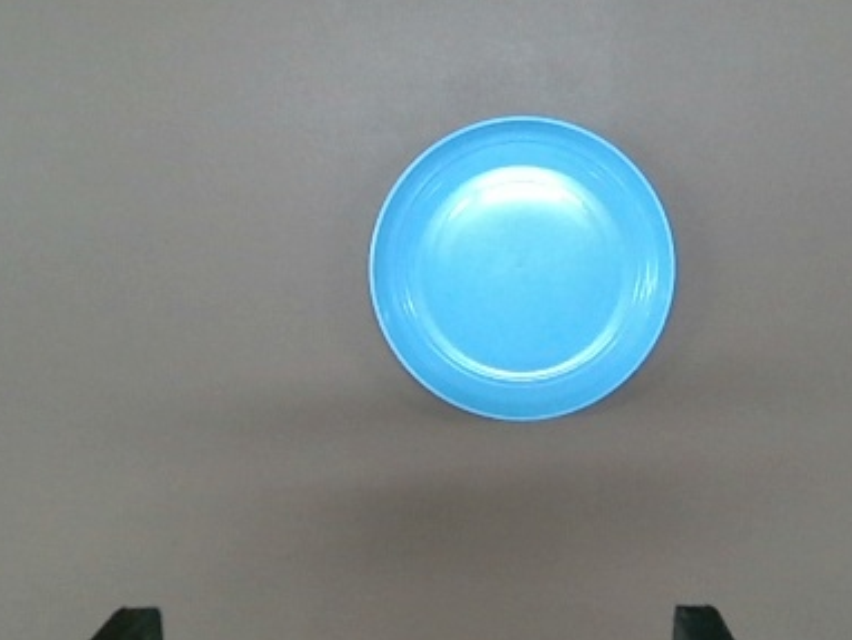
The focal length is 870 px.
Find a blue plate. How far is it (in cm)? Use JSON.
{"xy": [520, 250], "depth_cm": 57.7}
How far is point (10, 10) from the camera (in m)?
0.572
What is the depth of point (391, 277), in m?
0.569
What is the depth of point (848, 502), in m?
0.596
